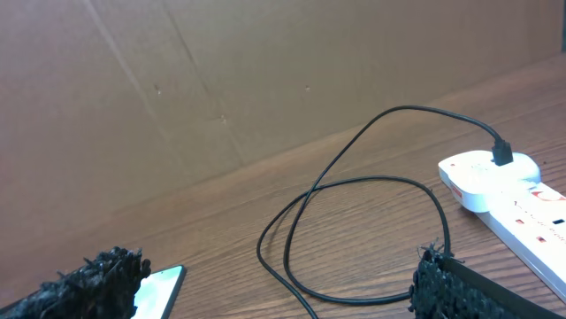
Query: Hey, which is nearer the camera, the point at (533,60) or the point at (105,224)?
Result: The point at (533,60).
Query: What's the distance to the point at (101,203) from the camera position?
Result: 73.4 cm.
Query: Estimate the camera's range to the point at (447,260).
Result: 8.1 cm.
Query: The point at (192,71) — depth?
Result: 58.3 cm.
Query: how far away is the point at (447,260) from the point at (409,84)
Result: 56.8 cm.
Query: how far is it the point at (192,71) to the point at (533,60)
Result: 66.8 cm.
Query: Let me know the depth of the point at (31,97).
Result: 61.8 cm.
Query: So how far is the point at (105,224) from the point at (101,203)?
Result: 7.0 cm.
